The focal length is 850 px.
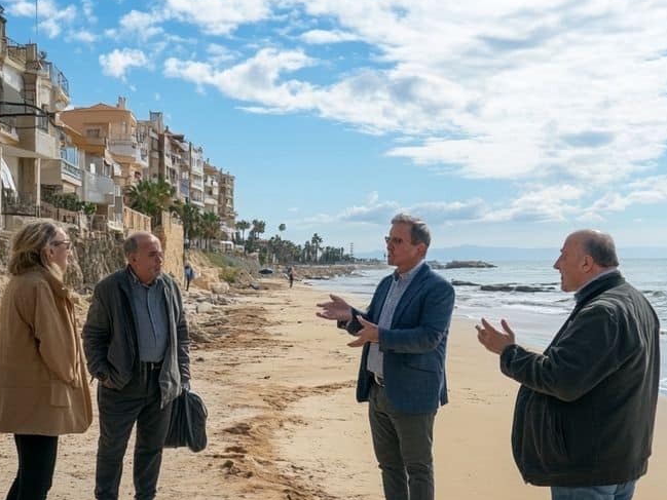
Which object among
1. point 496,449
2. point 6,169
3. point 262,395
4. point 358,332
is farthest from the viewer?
point 6,169

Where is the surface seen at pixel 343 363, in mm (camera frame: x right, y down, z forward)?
(191, 2229, 16576)

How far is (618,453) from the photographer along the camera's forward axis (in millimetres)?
3392

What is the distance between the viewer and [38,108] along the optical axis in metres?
33.5

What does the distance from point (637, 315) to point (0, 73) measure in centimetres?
3334

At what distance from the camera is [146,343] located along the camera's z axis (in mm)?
5089

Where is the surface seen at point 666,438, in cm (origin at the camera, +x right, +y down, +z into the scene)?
(375, 214, 978)

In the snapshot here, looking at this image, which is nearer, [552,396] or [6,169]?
[552,396]

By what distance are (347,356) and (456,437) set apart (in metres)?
8.79

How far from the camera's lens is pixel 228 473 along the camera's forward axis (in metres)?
6.54

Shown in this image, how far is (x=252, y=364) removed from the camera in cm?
1585

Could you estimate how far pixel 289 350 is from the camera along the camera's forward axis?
18968 mm

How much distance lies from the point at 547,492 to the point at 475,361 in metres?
11.3

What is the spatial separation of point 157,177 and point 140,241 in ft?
236

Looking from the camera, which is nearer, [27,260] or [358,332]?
[27,260]

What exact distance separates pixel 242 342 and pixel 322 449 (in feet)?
40.8

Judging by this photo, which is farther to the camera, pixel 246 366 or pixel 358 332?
pixel 246 366

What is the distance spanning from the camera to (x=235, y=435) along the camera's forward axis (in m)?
8.22

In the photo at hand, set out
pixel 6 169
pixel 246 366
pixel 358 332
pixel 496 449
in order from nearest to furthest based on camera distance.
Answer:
pixel 358 332 < pixel 496 449 < pixel 246 366 < pixel 6 169

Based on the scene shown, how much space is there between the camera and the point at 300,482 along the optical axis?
21.7 ft

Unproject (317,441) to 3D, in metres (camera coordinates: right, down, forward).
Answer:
(-0.17, 1.93, 8.51)

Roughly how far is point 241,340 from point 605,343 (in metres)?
18.0

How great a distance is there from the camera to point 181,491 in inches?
237
